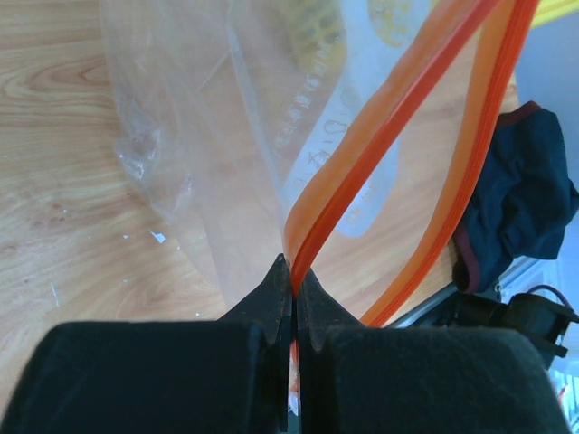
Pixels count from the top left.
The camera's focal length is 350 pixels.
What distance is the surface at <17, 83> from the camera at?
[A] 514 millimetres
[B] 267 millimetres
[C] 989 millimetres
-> [B] 267 millimetres
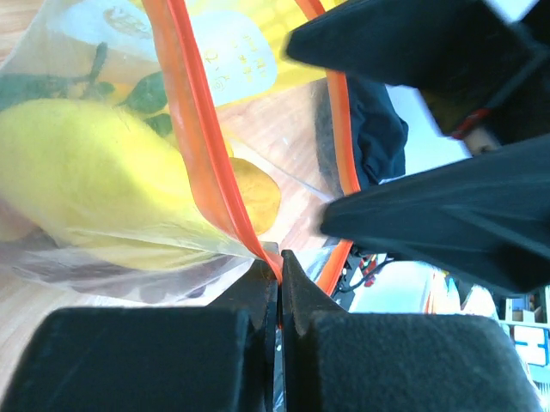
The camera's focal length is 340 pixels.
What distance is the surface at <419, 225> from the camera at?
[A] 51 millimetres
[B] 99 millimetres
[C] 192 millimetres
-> [B] 99 millimetres
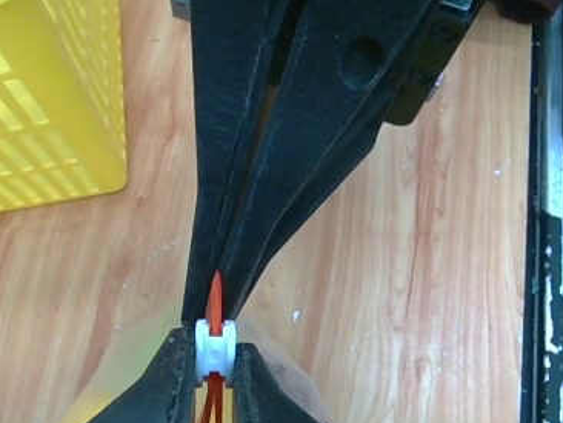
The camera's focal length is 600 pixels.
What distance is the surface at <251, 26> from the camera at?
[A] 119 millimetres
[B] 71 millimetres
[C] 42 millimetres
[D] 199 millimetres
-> [A] 119 millimetres
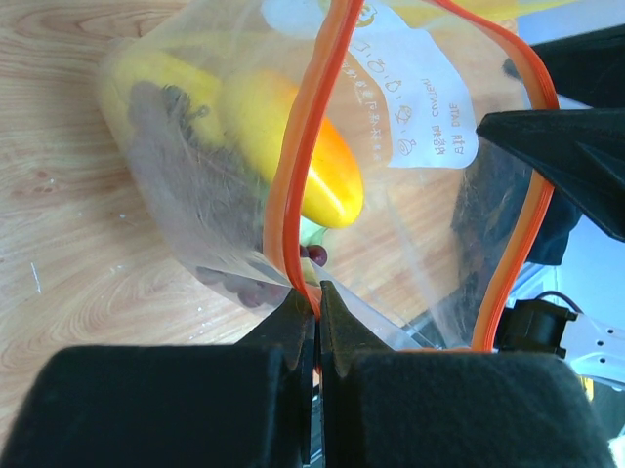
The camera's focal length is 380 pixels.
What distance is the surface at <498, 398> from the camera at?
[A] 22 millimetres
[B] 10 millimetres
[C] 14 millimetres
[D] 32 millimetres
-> [D] 32 millimetres
